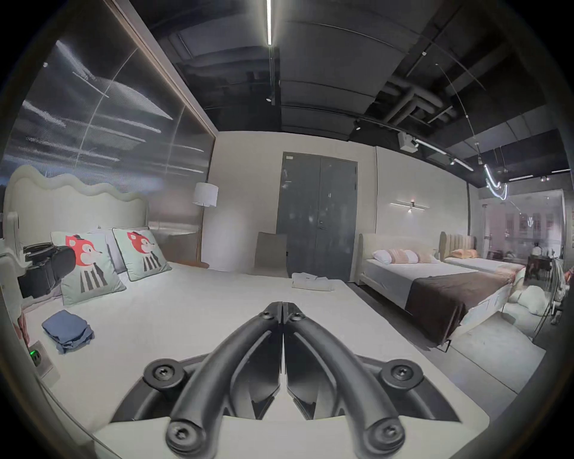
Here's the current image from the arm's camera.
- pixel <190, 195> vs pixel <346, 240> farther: pixel <346, 240>
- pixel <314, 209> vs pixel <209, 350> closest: pixel <209, 350>
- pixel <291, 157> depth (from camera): 2.9 m
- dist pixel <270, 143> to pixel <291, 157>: 0.5 m
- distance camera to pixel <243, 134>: 2.9 m
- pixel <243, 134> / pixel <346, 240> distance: 2.8 m
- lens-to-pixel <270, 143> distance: 2.9 m
